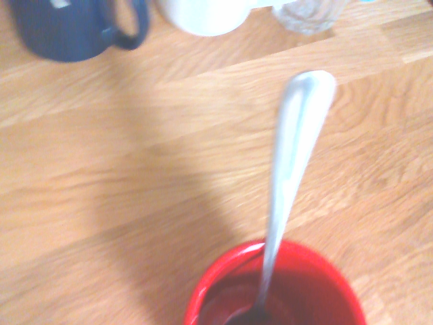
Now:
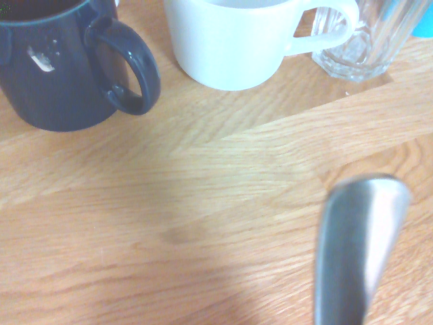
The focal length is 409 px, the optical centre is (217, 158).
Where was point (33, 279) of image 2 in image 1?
[46, 178]
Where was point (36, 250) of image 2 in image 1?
[47, 156]
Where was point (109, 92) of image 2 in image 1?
[106, 30]
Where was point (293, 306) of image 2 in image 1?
[249, 201]
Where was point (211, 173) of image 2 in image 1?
[187, 103]
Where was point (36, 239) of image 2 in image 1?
[46, 148]
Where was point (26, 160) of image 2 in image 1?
[31, 85]
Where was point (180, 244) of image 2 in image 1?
[163, 156]
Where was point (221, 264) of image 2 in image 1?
[195, 171]
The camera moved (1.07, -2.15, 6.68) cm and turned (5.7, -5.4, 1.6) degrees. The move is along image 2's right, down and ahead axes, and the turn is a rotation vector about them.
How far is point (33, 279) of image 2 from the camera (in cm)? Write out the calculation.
Same point in image 1: (46, 178)
Lens distortion: small
Corrected for the turn = (46, 178) rotated by (-5.7, 5.4, -1.6) degrees = (89, 222)
Disparity in y = 222 − 279 = -57 px
Pixels from centre = 222 − 158 = 64 px
Depth = (focal length × move down − pixels from centre × move ahead) / disparity = (409 × (-2.15) − 64 × 6.68) / (-57) = (-879.35 − 427.52) / (-57) = -1306.87 / (-57) = 22.9 cm
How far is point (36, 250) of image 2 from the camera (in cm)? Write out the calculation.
Same point in image 1: (47, 156)
Lens distortion: small
Corrected for the turn = (47, 156) rotated by (-5.7, 5.4, -1.6) degrees = (91, 200)
Disparity in x = 91 − 36 = 55 px
Pixels from centre = 91 − 217 = -126 px
Depth = (focal length × move right − pixels from centre × move ahead) / disparity = (409 × 1.07 − (-126) × 6.68) / 55 = (437.63 − (-841.68)) / 55 = 1279.31 / 55 = 23.3 cm
